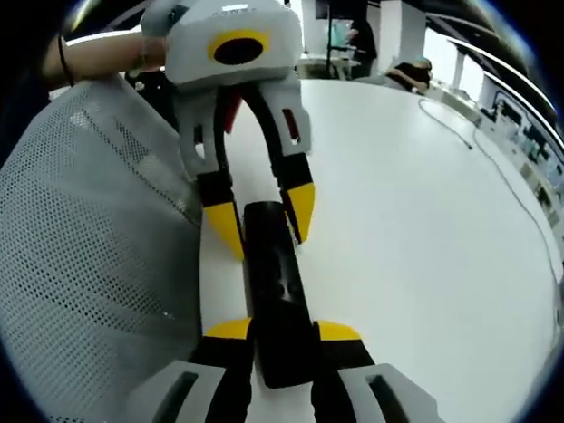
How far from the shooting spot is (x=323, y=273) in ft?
0.527

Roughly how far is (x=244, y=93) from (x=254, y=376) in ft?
0.718

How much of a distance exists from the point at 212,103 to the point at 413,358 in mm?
263

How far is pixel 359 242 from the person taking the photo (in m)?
0.178

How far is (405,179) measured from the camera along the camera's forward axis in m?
0.231

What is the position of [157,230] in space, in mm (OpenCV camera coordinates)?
(-123, 17, 160)

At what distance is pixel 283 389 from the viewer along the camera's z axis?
96 millimetres

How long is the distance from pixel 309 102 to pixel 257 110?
0.334m

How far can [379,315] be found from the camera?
5.19 inches

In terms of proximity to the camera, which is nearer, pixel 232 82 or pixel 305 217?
pixel 232 82

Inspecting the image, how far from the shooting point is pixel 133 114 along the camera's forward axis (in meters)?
0.150

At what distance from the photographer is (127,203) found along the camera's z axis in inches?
5.22

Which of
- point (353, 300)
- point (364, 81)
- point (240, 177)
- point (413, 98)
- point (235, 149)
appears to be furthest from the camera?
point (364, 81)

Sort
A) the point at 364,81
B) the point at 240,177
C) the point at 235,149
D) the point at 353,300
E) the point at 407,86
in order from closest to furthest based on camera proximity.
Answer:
the point at 353,300
the point at 240,177
the point at 235,149
the point at 407,86
the point at 364,81

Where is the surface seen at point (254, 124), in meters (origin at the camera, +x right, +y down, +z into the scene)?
(-0.052, -0.166, 0.336)

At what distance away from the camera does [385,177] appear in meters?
0.233

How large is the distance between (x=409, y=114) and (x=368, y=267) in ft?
1.589

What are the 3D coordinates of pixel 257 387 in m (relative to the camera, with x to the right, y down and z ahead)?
(-0.018, 0.132, 0.099)

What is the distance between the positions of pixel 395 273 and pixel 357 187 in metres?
0.113

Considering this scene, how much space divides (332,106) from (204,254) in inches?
15.97

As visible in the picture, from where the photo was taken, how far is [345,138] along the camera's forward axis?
11.61 inches
